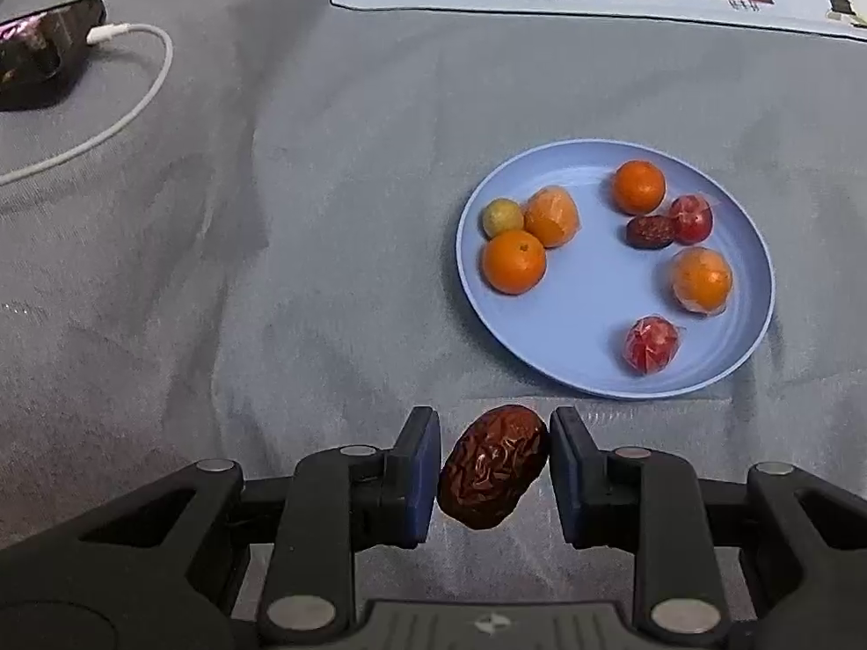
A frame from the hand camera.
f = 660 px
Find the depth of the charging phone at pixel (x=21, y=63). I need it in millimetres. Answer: 250 millimetres
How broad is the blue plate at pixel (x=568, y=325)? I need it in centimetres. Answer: 20.0 centimetres
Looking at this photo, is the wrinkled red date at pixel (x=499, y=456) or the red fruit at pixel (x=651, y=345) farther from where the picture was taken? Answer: the red fruit
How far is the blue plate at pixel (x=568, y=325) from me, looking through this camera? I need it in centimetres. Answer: 38.3 centimetres
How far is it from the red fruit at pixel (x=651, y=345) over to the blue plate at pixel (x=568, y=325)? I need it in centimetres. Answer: 5.3 centimetres
